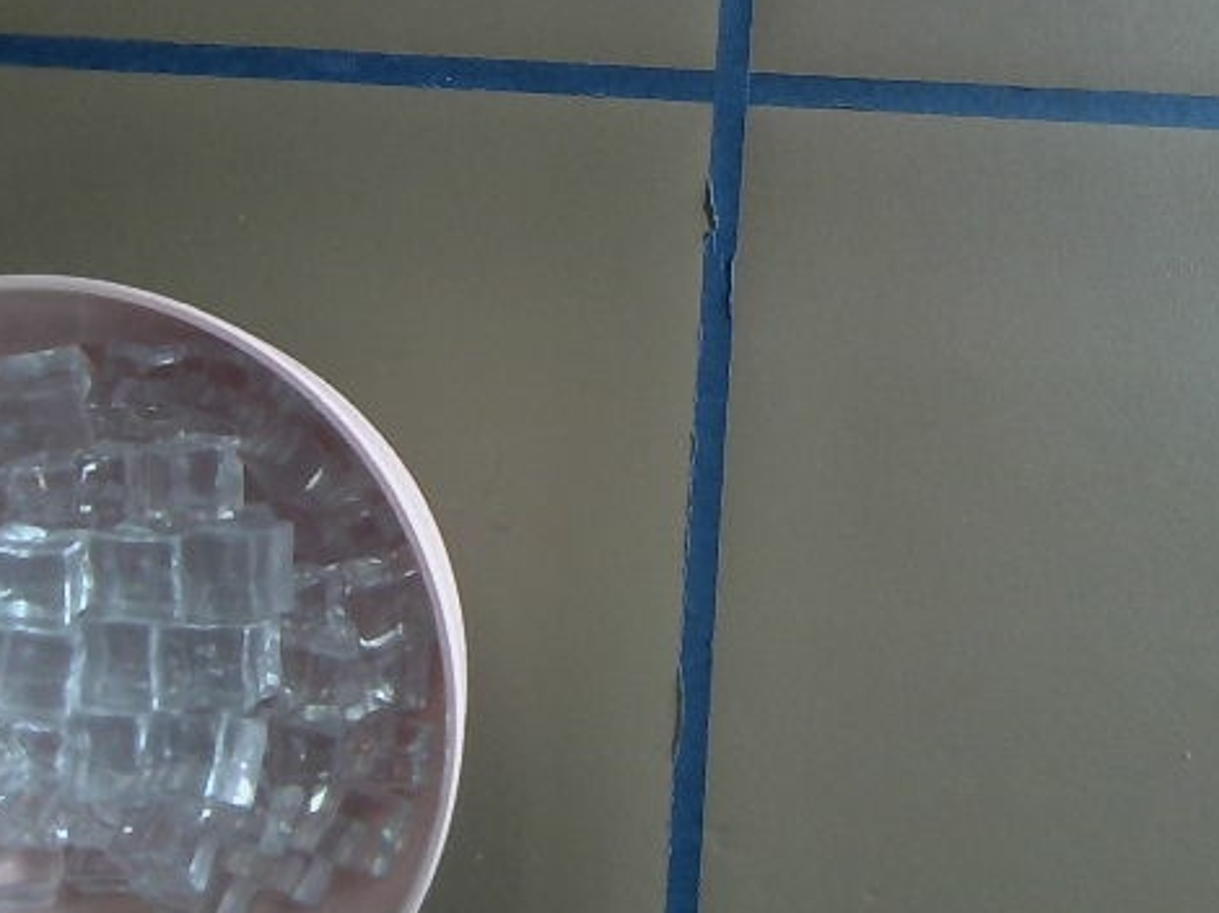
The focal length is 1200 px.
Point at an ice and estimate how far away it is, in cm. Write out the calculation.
Position in the image: (27, 569)
Endpoints: (31, 525), (31, 626)
Apparent span = 626 - 525 = 101 px
Physical span ≈ 2.6 cm
Distance = focal length × physical span / apparent span = 1200 × 2.6 / 101 = 30.9 cm
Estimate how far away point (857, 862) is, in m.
0.368
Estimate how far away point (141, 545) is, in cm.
31.4
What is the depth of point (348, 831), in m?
0.321
